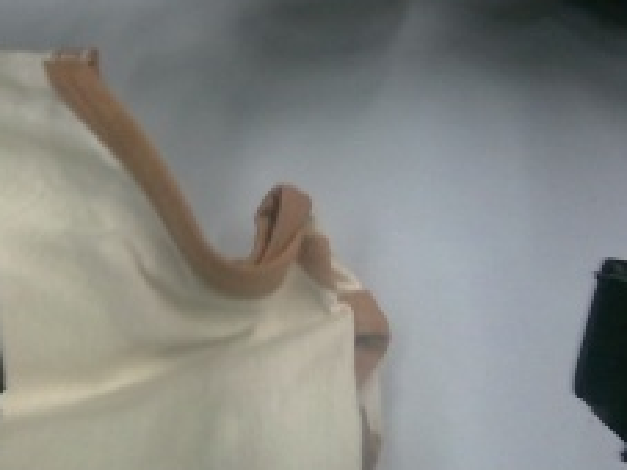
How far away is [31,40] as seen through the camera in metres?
0.24

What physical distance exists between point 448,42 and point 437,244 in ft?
0.32

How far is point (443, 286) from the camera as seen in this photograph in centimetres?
18.9

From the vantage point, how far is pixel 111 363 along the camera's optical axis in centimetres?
15.5

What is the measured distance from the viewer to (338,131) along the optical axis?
222 mm

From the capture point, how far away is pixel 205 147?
213 millimetres

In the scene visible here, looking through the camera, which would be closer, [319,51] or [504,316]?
[504,316]

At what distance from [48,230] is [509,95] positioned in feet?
0.57

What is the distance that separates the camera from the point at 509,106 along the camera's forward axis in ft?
0.77

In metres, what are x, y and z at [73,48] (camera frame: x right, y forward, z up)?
(-0.098, 0.237, 0.076)

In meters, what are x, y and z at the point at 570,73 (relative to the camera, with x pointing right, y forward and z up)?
(0.097, 0.248, 0.062)

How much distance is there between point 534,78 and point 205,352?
16.9 centimetres

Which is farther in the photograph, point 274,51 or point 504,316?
point 274,51

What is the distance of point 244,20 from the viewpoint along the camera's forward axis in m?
0.25

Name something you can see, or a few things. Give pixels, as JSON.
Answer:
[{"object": "tan strap", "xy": [169, 214]}]

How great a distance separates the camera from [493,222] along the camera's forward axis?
0.20 m

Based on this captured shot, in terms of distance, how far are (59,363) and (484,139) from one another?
16.2 centimetres

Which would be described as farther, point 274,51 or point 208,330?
point 274,51
